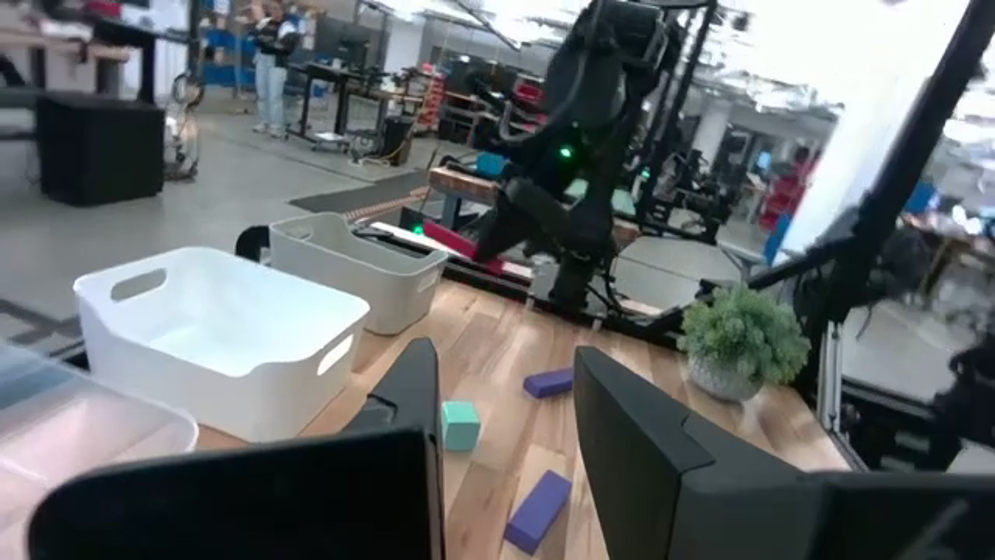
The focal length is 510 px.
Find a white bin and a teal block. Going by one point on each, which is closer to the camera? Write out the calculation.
White bin: pixel (223, 336), depth ≈ 49.7 cm
Teal block: pixel (460, 420), depth ≈ 42.5 cm
Compare the depths: 42.5 < 49.7
Closer to the camera: teal block
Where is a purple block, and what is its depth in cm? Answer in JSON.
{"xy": [534, 518], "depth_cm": 36.6}
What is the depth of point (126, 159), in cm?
308.3
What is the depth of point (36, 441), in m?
0.335
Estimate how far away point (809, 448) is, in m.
0.591
